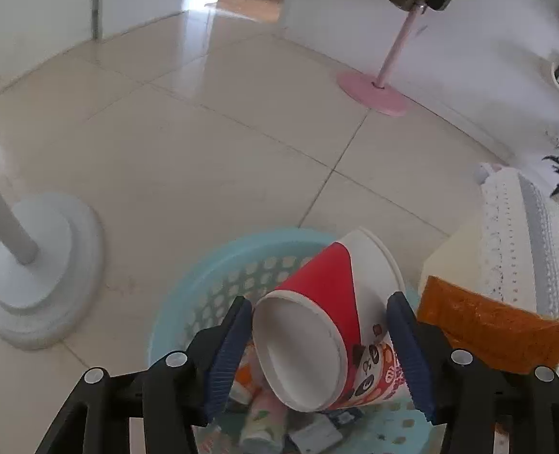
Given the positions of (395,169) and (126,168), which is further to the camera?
(395,169)

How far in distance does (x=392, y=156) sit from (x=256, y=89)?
1.941 feet

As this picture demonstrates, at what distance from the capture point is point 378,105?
1207 mm

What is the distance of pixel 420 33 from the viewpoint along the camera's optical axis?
3.785 ft

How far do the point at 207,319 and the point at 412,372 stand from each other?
0.259m

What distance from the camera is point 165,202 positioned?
691 mm

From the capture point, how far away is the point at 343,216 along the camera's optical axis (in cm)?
78.5

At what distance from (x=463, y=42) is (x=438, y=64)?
0.632 ft

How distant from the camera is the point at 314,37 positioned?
4.695 ft

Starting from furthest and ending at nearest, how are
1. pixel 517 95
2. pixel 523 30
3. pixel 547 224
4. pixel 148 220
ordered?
pixel 517 95 > pixel 523 30 > pixel 148 220 > pixel 547 224

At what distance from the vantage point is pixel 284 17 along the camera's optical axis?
1415 mm

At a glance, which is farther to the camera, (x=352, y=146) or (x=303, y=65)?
(x=303, y=65)

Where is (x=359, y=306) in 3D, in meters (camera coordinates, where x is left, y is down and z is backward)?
(-0.030, 0.031, -0.108)

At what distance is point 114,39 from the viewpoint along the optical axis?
3.922ft

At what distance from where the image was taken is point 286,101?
107.2 centimetres

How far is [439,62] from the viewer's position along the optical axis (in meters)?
1.207

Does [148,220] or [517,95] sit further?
[517,95]

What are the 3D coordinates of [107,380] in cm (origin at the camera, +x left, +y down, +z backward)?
(5.0, 4.2, -6.5)

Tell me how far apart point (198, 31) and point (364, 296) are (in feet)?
5.840

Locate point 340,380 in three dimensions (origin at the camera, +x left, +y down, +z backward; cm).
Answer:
(-2.1, 5.8, -9.9)

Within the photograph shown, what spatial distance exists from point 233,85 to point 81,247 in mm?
829

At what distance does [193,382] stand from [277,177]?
769 millimetres

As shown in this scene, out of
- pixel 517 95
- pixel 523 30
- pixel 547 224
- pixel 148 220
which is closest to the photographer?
pixel 547 224
